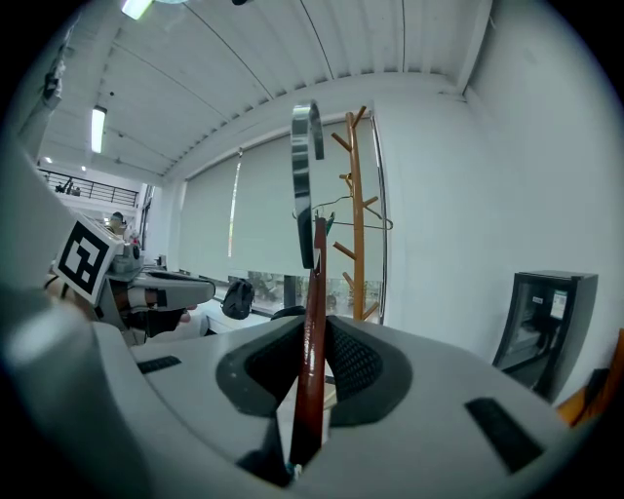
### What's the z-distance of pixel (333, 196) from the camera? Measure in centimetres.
It's roughly 129.1 cm from the lens.

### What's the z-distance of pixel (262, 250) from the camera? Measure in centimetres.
It's roughly 153.7 cm from the lens.

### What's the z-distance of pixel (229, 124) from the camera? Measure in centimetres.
It's roughly 157.1 cm from the lens.

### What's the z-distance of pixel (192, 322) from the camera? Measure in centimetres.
It's roughly 125.1 cm from the lens.

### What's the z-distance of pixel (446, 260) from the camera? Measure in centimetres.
It's roughly 79.5 cm from the lens.

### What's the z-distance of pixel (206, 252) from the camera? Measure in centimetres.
It's roughly 194.9 cm from the lens.

